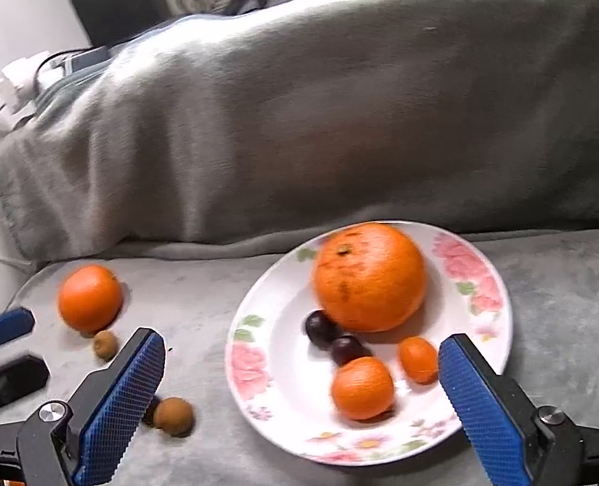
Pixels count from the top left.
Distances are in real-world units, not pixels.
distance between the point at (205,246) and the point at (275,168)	139mm
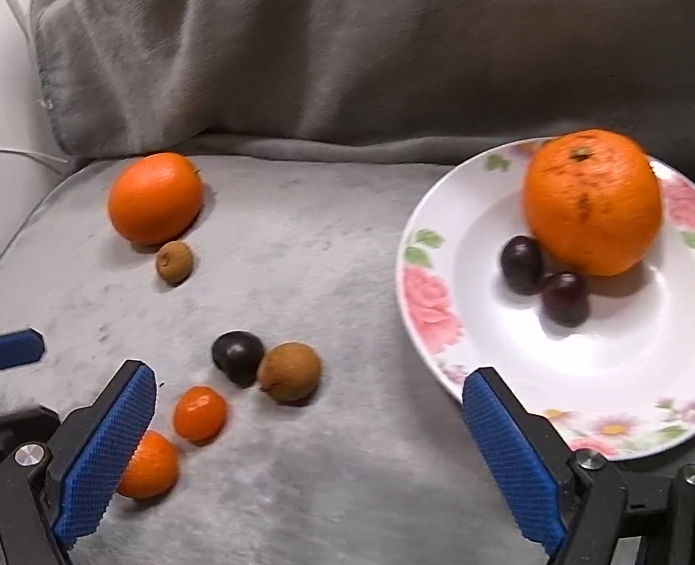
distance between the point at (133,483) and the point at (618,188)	243mm
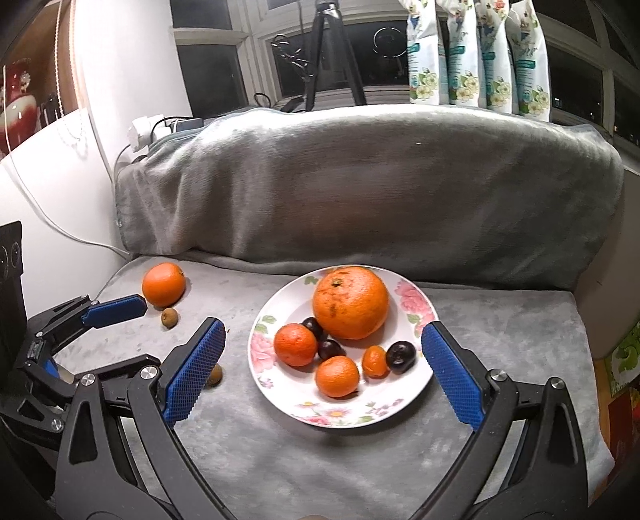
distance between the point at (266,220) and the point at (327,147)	116mm
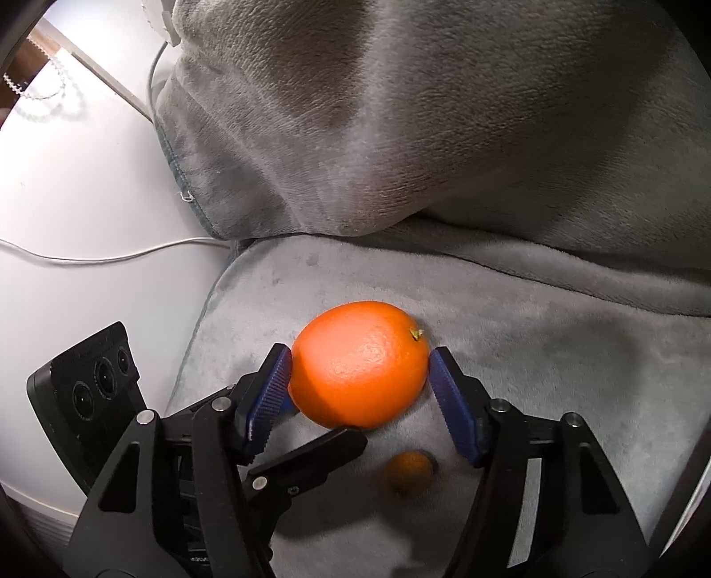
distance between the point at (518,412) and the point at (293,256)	216mm
